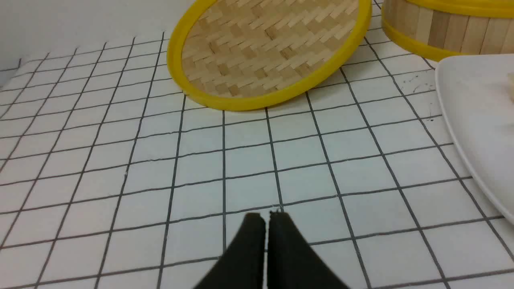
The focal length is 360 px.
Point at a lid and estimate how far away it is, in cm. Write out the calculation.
Pixel: (269, 51)
Edge pixels: (167, 55), (351, 55)
Apparent size = 351 − 167 = 184 px
Real size ≈ 21.7 cm
Depth = focal length × real size / apparent size = 360 × 21.7 / 184 = 42.5 cm
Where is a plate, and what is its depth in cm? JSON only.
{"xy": [474, 133], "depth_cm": 32.3}
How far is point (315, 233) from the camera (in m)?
0.270
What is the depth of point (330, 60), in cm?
37.7
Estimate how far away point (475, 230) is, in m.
0.259
